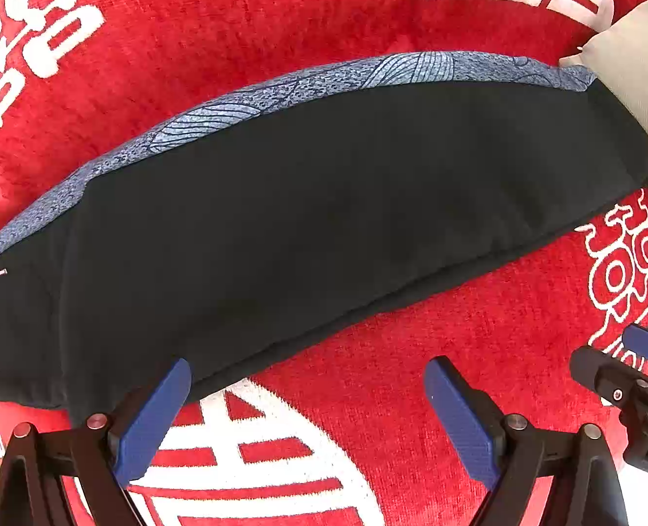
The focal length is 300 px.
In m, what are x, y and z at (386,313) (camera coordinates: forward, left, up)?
(0.158, -0.034, -0.027)

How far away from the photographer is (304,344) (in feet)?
0.496

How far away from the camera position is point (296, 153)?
0.558 feet

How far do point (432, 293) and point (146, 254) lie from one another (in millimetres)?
169

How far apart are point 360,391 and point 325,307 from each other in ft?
0.160

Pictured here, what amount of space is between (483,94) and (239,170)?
0.182m

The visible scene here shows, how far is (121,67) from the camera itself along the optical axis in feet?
0.466

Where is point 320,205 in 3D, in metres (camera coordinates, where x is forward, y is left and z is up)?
(0.164, 0.002, 0.031)

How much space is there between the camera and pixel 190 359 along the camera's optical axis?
150 mm

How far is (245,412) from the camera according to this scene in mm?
149

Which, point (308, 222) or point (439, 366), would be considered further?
point (308, 222)

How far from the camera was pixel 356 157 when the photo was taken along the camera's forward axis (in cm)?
16.8

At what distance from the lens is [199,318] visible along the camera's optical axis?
0.511 ft

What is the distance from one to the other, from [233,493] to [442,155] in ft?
0.791

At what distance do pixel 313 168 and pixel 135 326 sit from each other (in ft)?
0.472

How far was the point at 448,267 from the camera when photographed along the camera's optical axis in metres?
0.155

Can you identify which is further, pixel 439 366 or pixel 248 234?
pixel 248 234

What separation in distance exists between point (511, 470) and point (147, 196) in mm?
221

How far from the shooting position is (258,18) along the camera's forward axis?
0.493ft

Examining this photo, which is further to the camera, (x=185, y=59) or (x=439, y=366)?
(x=185, y=59)

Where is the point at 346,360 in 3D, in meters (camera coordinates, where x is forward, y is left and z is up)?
(0.154, -0.012, -0.051)
